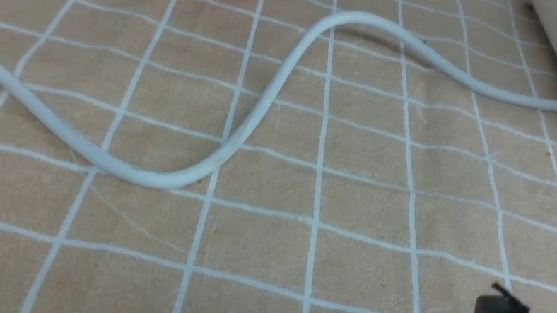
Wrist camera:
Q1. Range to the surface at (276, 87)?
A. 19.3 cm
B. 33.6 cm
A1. B

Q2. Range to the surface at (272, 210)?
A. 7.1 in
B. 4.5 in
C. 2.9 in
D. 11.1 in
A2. D

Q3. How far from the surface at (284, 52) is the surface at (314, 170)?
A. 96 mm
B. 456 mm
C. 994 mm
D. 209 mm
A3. A

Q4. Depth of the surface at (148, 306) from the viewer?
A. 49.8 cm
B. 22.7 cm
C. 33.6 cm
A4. B

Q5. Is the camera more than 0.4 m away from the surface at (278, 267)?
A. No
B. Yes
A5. A

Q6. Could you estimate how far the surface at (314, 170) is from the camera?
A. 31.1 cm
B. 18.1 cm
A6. A

